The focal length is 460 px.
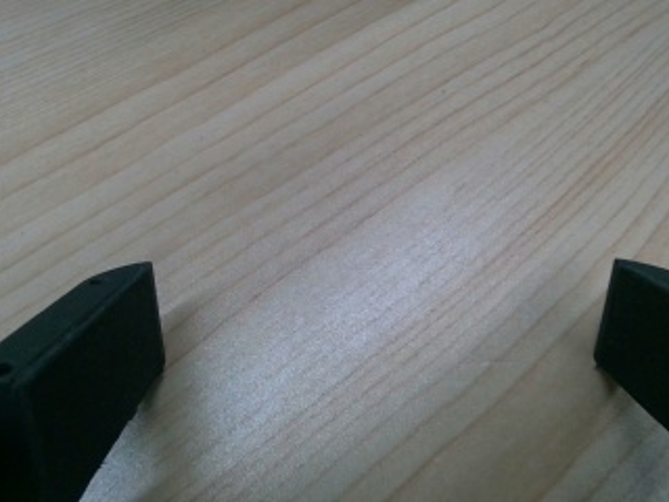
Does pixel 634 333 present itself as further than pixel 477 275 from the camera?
No

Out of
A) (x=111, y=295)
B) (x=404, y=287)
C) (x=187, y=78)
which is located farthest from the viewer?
(x=187, y=78)

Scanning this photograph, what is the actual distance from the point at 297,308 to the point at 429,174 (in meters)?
0.045

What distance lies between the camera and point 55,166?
0.108m

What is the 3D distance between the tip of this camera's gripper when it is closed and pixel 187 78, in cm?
7.3

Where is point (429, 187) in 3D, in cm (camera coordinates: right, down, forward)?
(2.2, -1.5, 10.6)

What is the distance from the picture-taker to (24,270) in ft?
0.311

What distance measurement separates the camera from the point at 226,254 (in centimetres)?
9.7

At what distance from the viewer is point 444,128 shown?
114 millimetres

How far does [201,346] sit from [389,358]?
0.036m

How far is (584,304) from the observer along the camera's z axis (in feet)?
0.303

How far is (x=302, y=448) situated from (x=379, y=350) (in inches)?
0.89

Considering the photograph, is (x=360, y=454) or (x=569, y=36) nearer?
(x=360, y=454)

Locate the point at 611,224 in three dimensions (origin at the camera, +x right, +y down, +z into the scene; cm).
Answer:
(6.2, -0.6, 10.1)

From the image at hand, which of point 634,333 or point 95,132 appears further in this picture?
point 95,132

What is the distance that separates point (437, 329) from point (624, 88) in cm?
8.7

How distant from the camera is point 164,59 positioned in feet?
0.409

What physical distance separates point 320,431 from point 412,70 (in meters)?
0.095

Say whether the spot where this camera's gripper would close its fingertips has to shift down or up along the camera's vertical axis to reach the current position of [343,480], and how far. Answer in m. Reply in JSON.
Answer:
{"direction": "down", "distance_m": 0.031}

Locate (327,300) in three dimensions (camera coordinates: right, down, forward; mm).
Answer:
(-1, 10, 92)

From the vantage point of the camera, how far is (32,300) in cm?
9.2

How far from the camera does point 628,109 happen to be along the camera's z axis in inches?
4.61

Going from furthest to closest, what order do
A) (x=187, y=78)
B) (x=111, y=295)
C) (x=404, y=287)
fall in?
(x=187, y=78) > (x=404, y=287) > (x=111, y=295)

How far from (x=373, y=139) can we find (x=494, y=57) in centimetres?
4.5

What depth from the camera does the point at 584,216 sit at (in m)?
0.102

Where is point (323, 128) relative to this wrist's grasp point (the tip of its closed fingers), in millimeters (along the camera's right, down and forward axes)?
(-12, -38, 0)

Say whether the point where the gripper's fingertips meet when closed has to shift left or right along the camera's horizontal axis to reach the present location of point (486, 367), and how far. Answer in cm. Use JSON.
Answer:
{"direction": "right", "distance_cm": 2.0}
